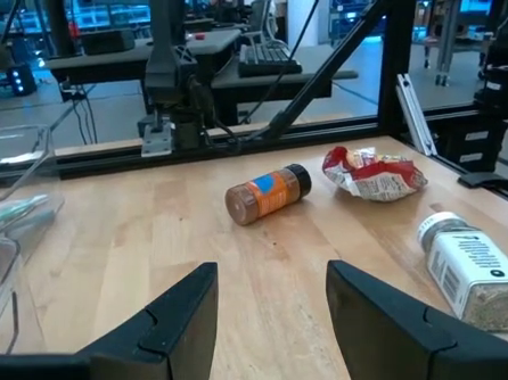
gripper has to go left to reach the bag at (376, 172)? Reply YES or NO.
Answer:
NO.
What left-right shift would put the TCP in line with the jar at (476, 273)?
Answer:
6.5 inches right.
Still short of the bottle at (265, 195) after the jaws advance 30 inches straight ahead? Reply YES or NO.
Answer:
NO.
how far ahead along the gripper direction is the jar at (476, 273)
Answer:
5.5 inches.
